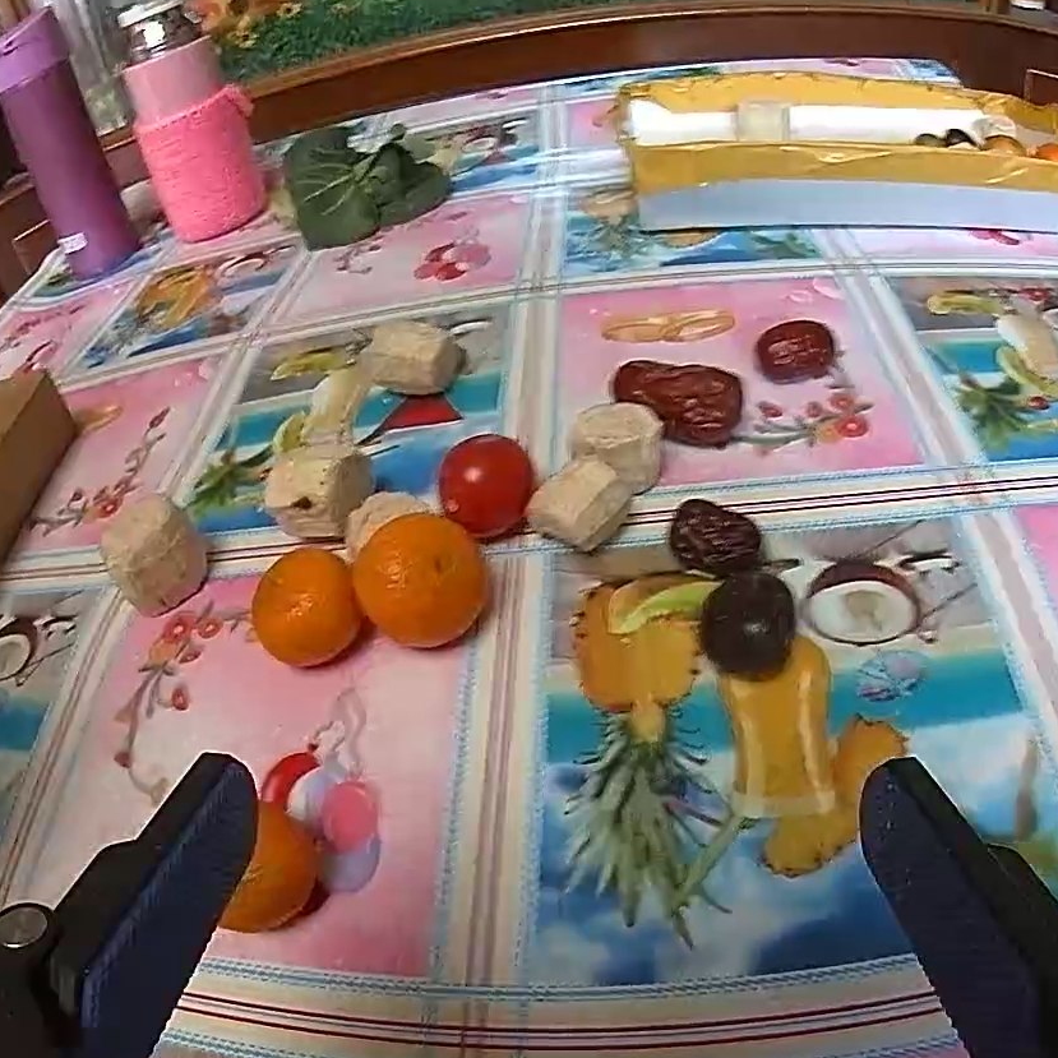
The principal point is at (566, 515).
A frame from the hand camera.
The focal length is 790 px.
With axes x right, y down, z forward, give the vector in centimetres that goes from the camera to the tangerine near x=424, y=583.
(-3.4, 1.1, 19.7)

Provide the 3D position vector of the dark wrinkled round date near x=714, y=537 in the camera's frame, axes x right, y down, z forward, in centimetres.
(4.2, -0.1, 20.8)

